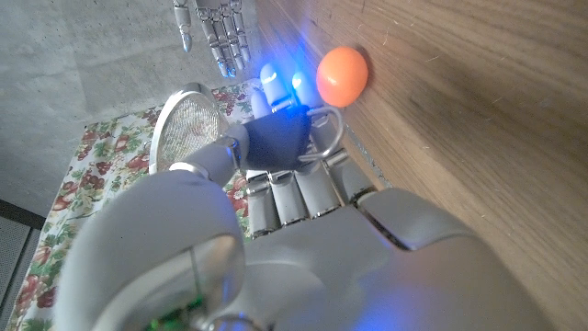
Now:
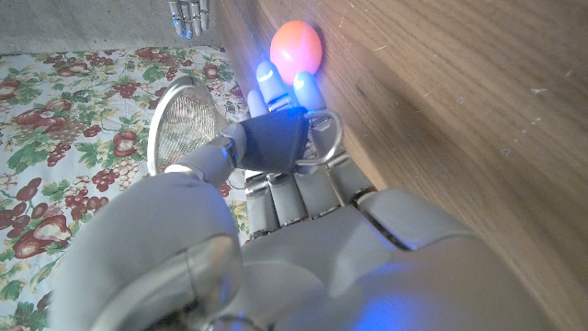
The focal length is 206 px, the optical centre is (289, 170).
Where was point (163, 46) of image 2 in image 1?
[221, 86]
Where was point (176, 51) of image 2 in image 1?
[232, 89]
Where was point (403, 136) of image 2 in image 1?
[473, 146]
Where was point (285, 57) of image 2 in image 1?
[331, 81]
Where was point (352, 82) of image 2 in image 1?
[404, 95]
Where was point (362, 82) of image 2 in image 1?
[415, 94]
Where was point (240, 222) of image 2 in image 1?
hidden
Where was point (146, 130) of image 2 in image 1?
hidden
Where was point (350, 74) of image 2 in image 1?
[401, 88]
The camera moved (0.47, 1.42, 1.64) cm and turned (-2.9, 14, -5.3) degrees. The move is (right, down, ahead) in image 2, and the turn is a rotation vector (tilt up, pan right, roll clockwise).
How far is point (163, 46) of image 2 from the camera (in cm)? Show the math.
In image 1: (221, 86)
Lens distortion: small, but non-square pixels can throw off triangulation
Estimated depth ≈ 89.0 cm
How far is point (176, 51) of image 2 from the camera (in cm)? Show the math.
In image 1: (232, 89)
Lens distortion: small, but non-square pixels can throw off triangulation
Estimated depth ≈ 88.8 cm
